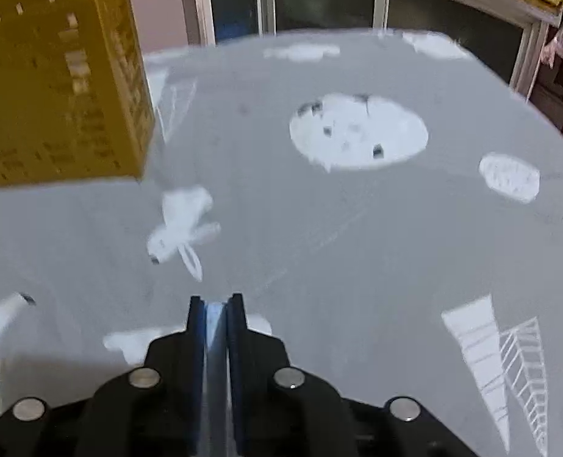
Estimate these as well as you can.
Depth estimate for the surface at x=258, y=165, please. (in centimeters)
About 24.8cm.

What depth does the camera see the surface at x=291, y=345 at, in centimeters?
About 17.0cm.

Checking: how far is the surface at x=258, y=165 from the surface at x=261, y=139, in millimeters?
About 29mm.

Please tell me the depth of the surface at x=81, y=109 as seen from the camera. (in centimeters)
About 19.7cm.

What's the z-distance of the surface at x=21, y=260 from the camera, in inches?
About 7.5in.

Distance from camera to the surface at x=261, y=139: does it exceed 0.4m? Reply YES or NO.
NO.

